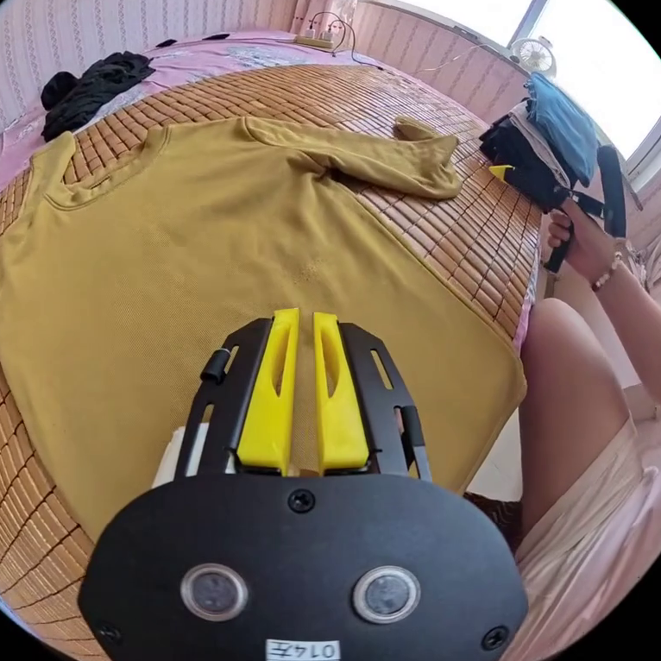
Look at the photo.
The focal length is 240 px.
Depth estimate for the spot at pixel column 411, row 217, please. Use a full sentence.
From the viewpoint of this photo, the spot at pixel column 411, row 217 is 311 mm away.
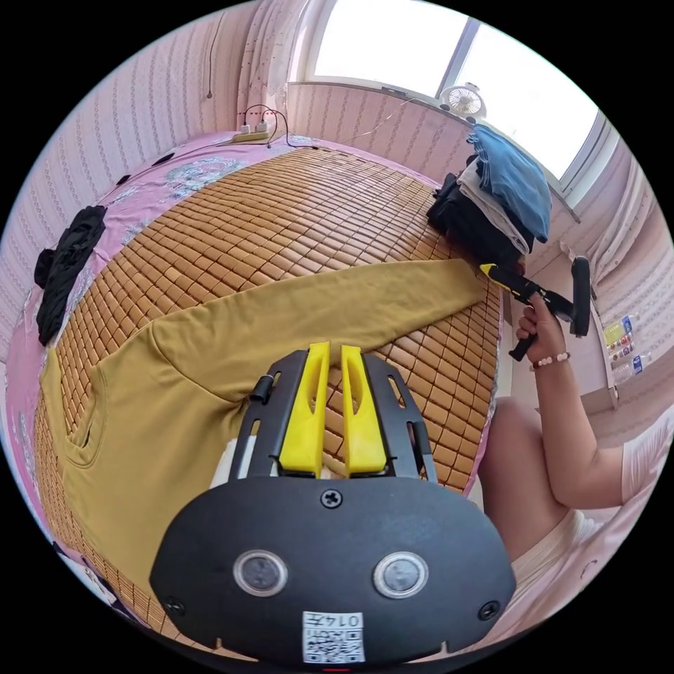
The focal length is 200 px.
Depth estimate for the spot at pixel column 498, row 444, please. Use a full sentence.
From the viewpoint of this photo, the spot at pixel column 498, row 444 is 258 mm away.
